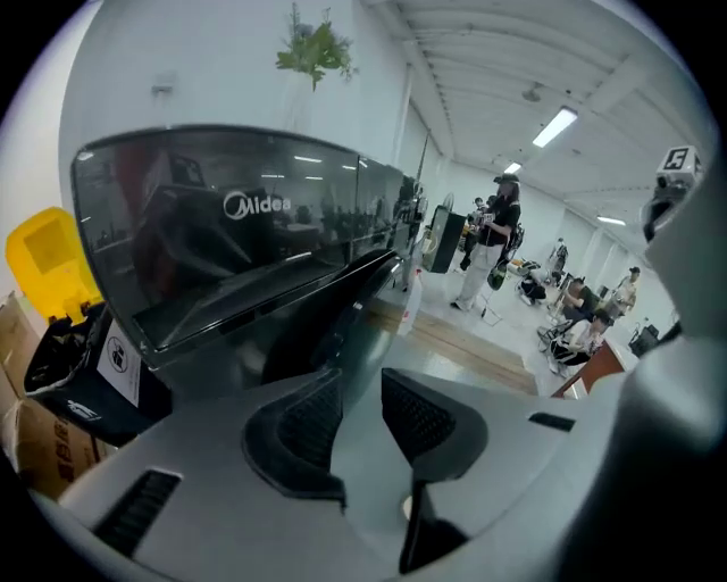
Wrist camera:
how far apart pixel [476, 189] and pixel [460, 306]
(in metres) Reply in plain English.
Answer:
I'd say 4.48 m.
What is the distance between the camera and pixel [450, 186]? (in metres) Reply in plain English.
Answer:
Maybe 4.53 m.
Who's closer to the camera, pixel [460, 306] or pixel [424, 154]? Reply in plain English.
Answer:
Pixel [460, 306] is in front.
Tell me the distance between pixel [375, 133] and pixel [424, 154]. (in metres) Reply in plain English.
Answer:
It comes to 2.31 m.
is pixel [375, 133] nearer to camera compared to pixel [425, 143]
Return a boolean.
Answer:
true
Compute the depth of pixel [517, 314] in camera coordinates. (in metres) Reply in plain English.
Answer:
It's roughly 2.17 m from the lens.
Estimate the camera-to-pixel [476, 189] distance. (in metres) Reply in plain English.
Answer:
Roughly 4.17 m from the viewpoint.
